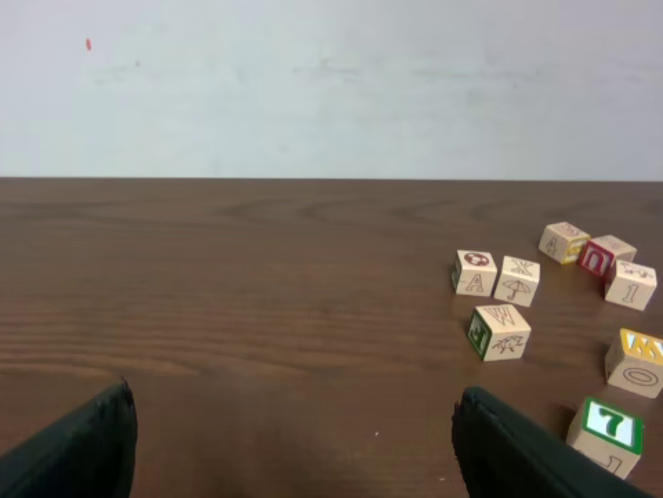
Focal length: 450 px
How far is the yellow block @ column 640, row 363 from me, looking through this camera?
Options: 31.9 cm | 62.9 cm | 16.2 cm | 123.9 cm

31.9 cm

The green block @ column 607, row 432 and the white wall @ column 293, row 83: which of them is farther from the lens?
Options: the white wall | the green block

the white wall

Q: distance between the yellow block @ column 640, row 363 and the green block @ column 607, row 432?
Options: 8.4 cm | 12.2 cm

8.4 cm

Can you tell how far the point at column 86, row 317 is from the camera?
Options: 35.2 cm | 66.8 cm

35.2 cm

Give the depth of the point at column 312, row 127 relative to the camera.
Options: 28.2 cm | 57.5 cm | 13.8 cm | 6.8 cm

57.5 cm

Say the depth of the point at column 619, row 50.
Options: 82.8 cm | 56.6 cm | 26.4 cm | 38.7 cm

56.6 cm

